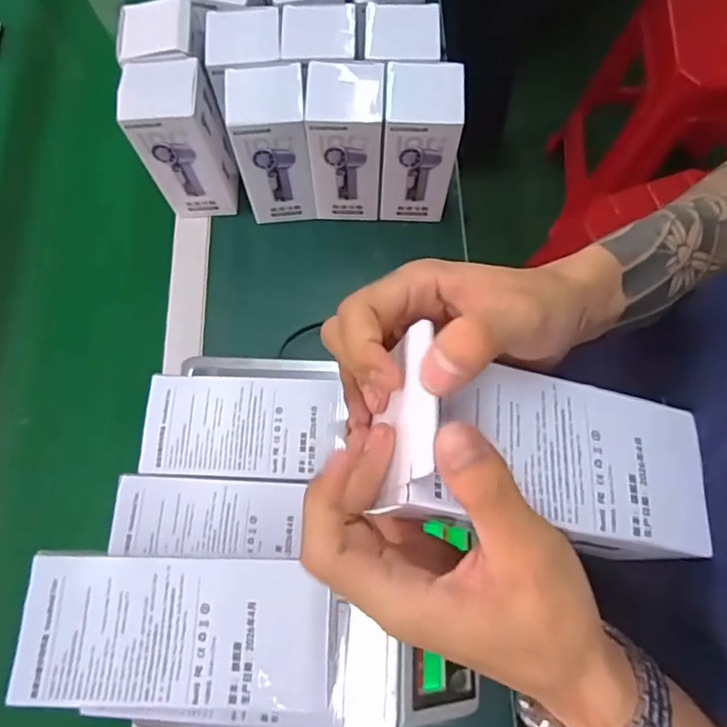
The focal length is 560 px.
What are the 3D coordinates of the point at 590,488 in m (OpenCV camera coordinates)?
(0.103, 0.057, 0.258)

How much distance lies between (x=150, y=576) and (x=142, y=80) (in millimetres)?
440

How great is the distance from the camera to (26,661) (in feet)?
0.946

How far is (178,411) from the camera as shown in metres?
0.396

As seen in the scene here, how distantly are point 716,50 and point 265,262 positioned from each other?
3.364ft

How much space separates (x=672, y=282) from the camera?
307 mm

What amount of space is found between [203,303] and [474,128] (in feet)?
3.719

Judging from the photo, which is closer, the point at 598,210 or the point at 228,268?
the point at 228,268

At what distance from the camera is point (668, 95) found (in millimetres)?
1110

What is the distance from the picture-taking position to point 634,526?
10.23 inches

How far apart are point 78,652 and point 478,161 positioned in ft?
5.030

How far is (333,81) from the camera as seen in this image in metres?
0.531

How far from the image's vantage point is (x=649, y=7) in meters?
1.071

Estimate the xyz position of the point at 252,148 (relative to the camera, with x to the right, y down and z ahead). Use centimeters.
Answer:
(-10.7, -20.7, 52.9)

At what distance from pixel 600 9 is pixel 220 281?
1.280 meters

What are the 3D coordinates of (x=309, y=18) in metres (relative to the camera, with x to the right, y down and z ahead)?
(-0.055, -0.343, 0.546)

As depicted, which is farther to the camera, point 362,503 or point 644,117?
point 644,117

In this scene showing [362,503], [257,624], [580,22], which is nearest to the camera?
[362,503]

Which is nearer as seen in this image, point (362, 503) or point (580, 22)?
point (362, 503)

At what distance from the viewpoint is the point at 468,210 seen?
1.601 m

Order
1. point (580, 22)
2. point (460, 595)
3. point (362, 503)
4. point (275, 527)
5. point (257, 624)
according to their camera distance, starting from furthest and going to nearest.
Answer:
1. point (580, 22)
2. point (275, 527)
3. point (257, 624)
4. point (362, 503)
5. point (460, 595)

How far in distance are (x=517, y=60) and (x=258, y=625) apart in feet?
4.896

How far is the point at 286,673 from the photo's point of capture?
289 millimetres
